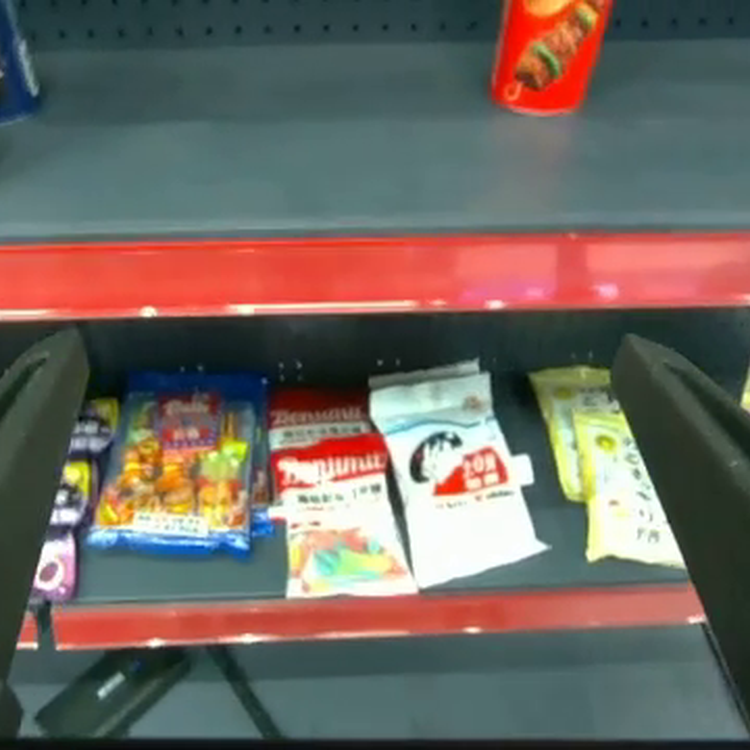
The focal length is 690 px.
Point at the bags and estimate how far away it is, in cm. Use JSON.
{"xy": [326, 490], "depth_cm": 70.4}
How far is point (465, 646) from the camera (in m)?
1.03
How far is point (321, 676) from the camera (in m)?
1.00
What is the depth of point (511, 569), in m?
0.69
